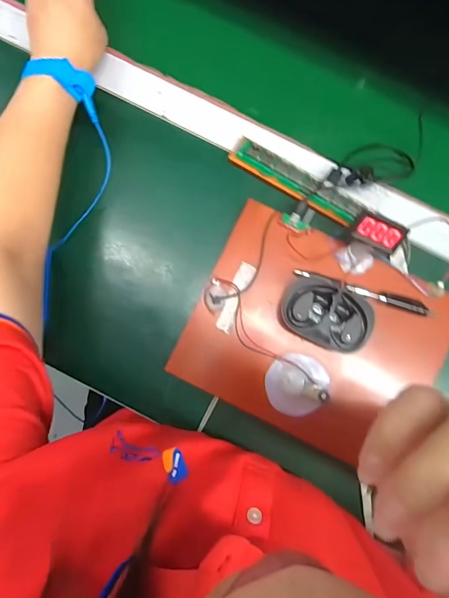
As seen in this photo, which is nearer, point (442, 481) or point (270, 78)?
point (442, 481)

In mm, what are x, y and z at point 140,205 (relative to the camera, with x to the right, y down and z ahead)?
(-120, -134, 543)

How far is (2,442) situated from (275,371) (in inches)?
9.75

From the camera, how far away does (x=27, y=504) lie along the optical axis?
0.20m

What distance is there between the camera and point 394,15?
738 mm

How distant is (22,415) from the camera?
231 millimetres

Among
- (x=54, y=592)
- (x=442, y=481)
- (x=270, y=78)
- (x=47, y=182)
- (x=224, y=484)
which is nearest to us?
(x=442, y=481)

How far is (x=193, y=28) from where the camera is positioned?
89.4 centimetres

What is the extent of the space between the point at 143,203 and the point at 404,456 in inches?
19.29

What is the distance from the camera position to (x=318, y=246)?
1.301 feet

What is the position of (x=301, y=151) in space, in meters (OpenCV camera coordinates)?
(0.086, -0.164, 0.422)

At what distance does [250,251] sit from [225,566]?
0.27 metres

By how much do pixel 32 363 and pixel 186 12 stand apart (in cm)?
92.6

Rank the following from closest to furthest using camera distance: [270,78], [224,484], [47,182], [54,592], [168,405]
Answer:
[54,592], [224,484], [47,182], [168,405], [270,78]

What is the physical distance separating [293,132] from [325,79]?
138mm

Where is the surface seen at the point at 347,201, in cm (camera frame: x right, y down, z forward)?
(12.8, -10.1, 39.5)

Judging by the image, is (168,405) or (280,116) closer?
(168,405)

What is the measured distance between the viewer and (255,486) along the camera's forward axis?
0.32m

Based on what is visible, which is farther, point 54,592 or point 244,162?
point 244,162

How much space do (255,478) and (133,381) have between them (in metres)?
0.16

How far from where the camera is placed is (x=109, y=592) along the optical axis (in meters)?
0.19

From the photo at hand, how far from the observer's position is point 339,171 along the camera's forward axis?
0.40 m

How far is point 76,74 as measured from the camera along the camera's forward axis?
36.0 centimetres
